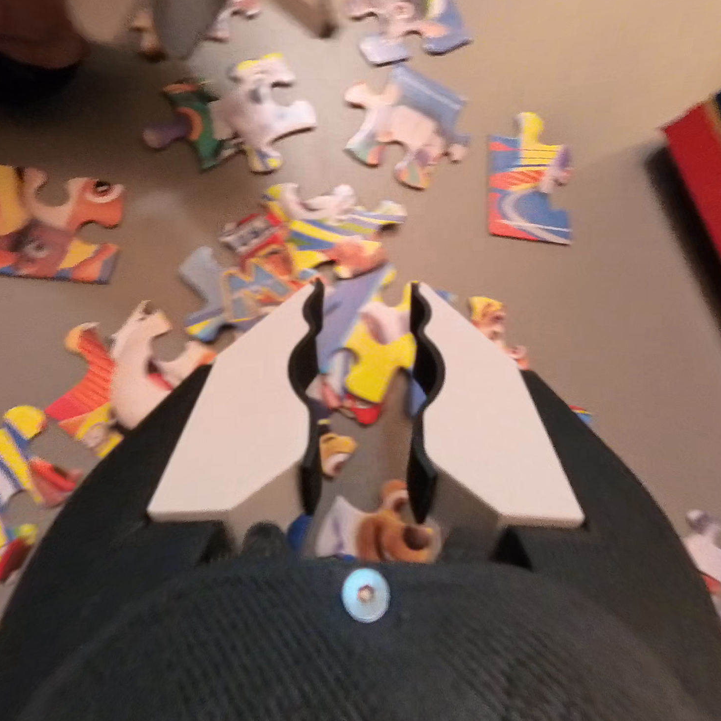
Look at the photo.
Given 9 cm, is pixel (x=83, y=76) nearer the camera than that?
no
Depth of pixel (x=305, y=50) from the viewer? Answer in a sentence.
Looking through the camera, pixel (x=305, y=50) is about 18.8 cm away.
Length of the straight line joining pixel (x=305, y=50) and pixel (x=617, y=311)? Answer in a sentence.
Measured in 3D, the distance from pixel (x=305, y=50) to pixel (x=617, y=311) is 20.9 cm.
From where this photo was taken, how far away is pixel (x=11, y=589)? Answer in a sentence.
Along the camera's viewing axis, pixel (x=11, y=589) is 16.1 cm out.
